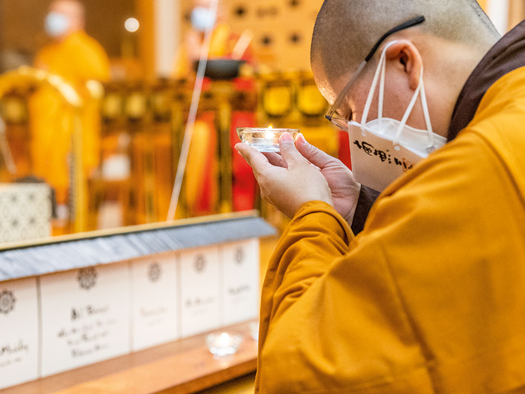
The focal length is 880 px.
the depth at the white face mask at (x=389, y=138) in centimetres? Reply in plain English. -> About 85.5 centimeters from the camera.
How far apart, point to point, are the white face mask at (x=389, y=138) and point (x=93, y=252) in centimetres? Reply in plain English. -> I'd say 42.5 centimeters.
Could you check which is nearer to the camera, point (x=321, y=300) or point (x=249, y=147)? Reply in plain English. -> The nearer one is point (x=321, y=300).
